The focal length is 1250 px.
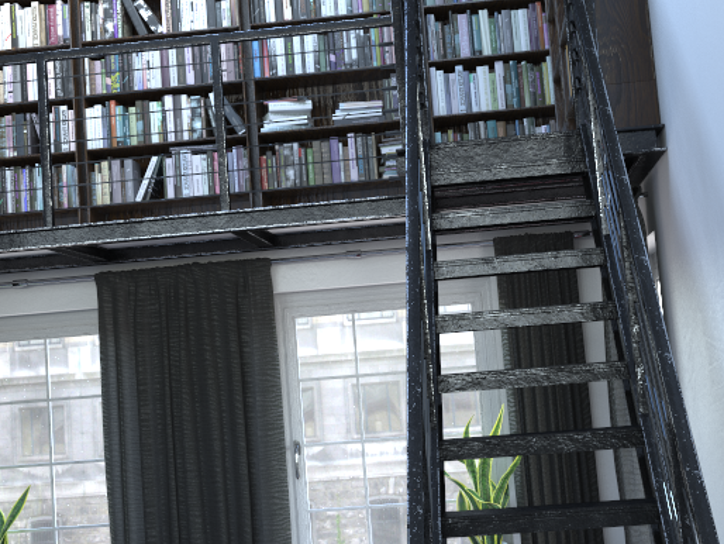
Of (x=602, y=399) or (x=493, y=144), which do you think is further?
(x=602, y=399)

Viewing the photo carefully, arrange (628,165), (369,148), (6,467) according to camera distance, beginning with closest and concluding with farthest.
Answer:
(628,165), (369,148), (6,467)

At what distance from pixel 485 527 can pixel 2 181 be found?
4188mm

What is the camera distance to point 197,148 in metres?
6.41

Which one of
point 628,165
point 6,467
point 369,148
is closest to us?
point 628,165

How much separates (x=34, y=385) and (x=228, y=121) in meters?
1.78

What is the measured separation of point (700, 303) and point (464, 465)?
2.80 metres

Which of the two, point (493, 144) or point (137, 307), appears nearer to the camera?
point (493, 144)

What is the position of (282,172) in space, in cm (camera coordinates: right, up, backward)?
(-41, 51, -635)

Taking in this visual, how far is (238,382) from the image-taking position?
21.1ft

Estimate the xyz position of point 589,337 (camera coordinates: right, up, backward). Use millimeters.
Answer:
(1163, -334, -6382)

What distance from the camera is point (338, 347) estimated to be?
6.67 m

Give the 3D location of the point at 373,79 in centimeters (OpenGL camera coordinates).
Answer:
(6, 102, -657)

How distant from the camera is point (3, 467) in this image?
22.3 feet

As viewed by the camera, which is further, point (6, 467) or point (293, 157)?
point (6, 467)

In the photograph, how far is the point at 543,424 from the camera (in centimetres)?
626

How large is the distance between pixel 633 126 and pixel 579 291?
2.06 metres

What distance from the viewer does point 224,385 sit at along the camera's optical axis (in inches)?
255

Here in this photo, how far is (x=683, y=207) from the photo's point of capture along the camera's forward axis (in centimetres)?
411

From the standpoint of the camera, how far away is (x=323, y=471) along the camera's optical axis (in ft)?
21.7

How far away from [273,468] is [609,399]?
5.67 ft

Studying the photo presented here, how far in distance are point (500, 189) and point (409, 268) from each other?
2.48 meters

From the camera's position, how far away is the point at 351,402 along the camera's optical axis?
21.8ft
